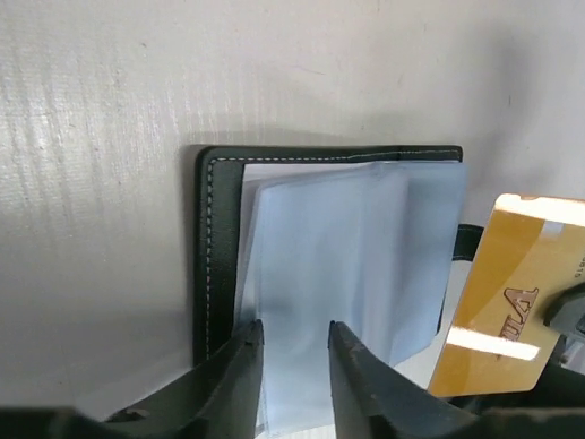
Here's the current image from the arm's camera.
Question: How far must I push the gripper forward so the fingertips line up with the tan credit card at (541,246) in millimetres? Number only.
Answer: 24

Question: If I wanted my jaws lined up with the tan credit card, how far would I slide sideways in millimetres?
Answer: 86 to the right

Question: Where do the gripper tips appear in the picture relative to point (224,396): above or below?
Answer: above

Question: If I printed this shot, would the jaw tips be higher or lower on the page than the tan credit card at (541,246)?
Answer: lower

